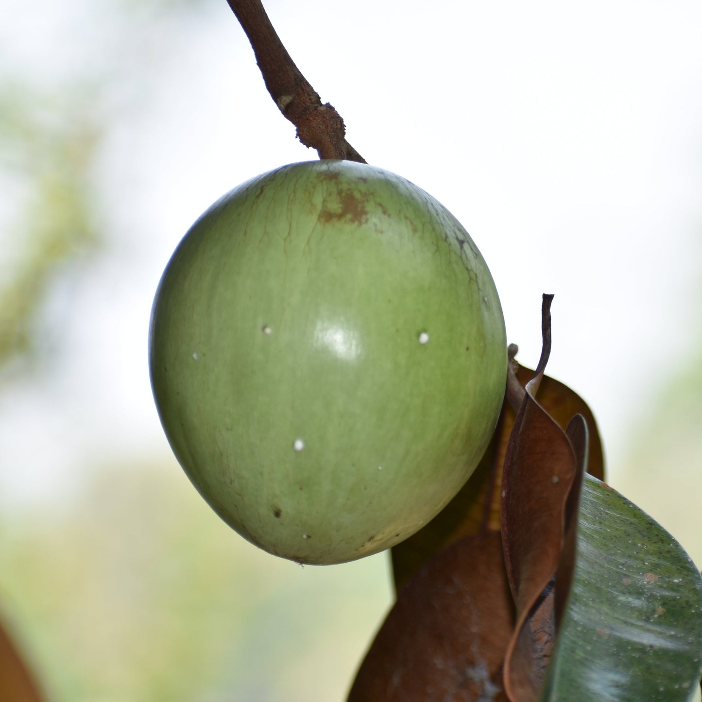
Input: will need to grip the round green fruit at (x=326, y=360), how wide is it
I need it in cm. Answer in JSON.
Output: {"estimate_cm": 6.6}
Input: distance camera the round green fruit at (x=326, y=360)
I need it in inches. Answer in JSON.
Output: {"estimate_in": 8.2}
